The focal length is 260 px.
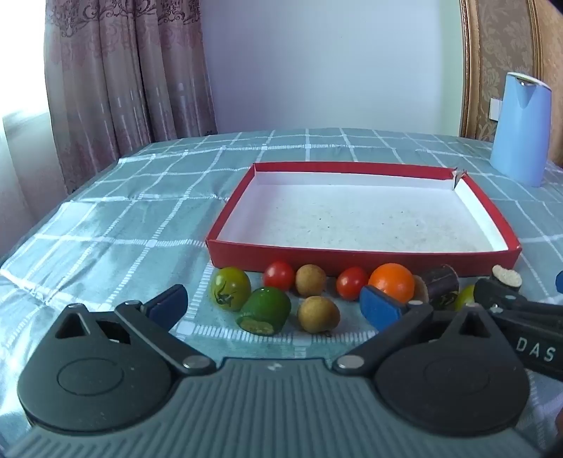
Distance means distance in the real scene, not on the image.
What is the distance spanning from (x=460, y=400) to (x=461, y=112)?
1.129m

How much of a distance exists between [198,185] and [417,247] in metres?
0.325

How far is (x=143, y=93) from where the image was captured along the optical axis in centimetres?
88.8

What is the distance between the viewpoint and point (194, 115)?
1210mm

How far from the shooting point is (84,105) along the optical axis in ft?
2.266

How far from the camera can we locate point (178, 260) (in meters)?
0.257

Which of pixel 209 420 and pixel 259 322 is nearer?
pixel 209 420

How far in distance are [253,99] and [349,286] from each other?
1215 mm

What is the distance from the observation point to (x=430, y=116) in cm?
92.8

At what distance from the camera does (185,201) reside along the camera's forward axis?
1.205ft

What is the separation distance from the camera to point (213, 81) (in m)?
1.212

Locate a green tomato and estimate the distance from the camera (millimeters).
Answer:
[231, 288], 189 millimeters

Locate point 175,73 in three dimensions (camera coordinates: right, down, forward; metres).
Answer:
(-0.474, -0.711, 1.042)

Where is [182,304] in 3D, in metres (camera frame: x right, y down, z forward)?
(-0.048, 0.042, 0.125)

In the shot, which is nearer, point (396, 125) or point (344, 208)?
point (344, 208)

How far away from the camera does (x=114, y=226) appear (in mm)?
326

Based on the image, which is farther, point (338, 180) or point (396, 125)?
point (396, 125)

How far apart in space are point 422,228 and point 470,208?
10.3 centimetres

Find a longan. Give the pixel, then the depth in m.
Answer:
(318, 314), 0.171 m

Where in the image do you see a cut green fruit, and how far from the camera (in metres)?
[266,310], 0.172 metres
